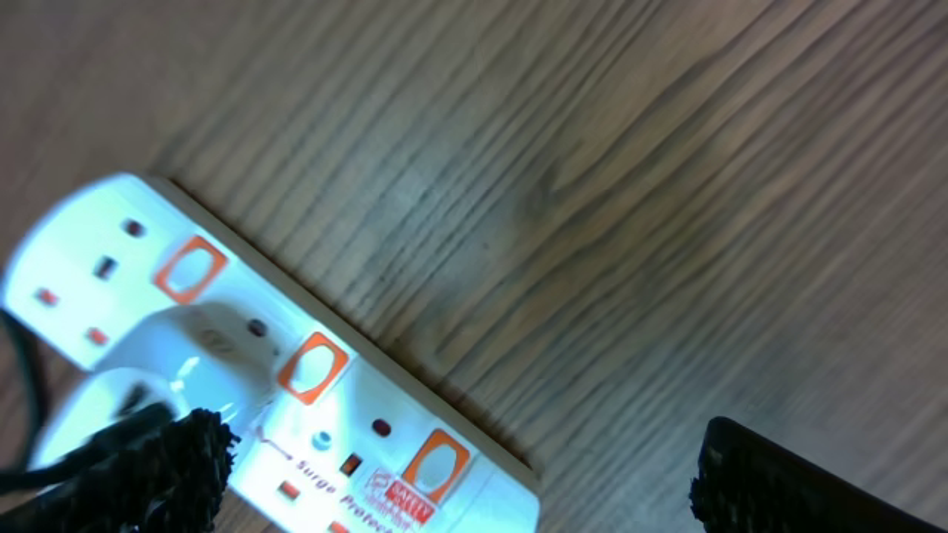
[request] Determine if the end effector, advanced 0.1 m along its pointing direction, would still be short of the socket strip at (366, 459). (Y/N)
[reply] N.
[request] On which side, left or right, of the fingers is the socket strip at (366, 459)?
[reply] To center on the socket strip at (366, 459), the arm must translate left.
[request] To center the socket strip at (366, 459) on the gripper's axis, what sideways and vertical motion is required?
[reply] The sideways and vertical offset from the gripper's axis to the socket strip at (366, 459) is 0.035 m left and 0.057 m down.
